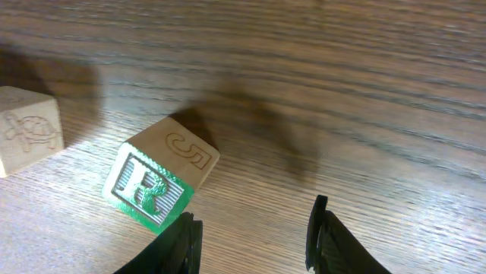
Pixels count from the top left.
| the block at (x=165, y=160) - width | 3.2 cm. |
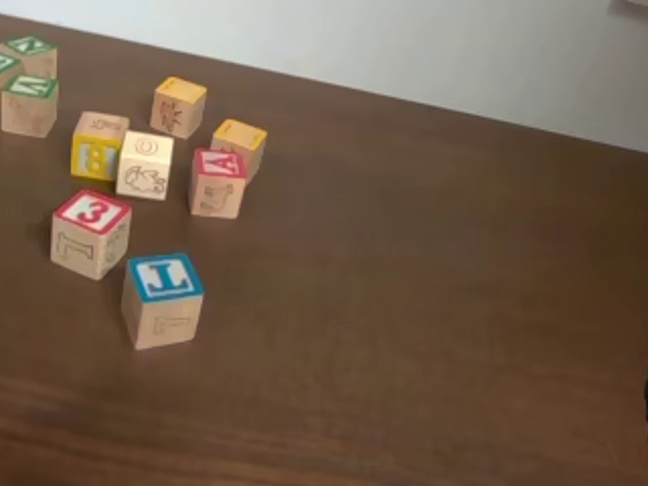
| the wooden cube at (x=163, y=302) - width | 4.0 cm. |
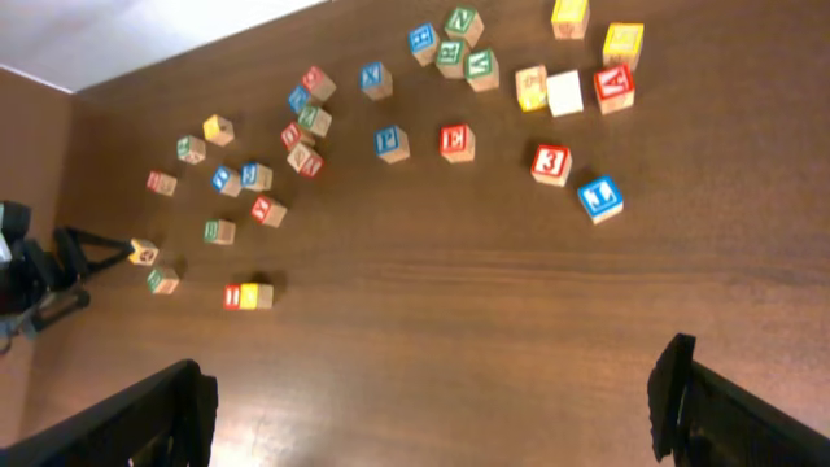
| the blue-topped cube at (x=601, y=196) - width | 3.2 cm. |
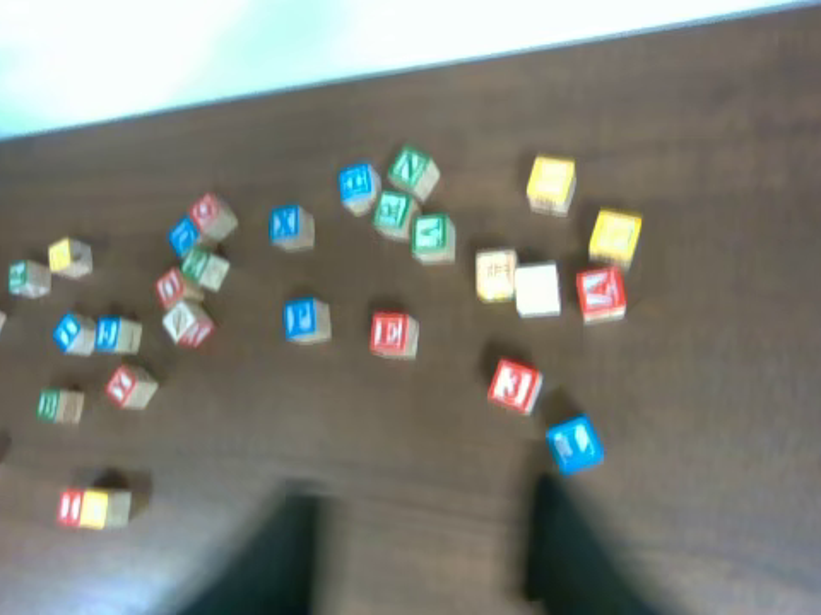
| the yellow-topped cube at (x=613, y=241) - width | 3.1 cm. |
